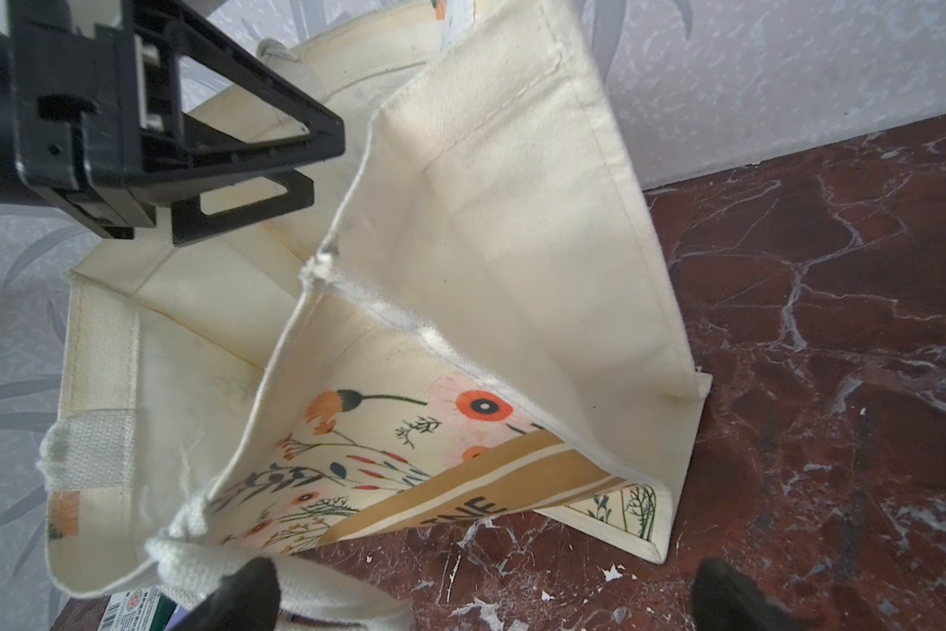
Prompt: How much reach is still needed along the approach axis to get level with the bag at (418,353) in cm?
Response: 6.8 centimeters

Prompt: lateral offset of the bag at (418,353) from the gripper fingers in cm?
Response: Left: 2.3 centimeters

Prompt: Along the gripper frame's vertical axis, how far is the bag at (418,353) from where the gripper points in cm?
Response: Up: 1.6 centimeters

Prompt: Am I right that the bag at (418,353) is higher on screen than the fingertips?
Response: Yes

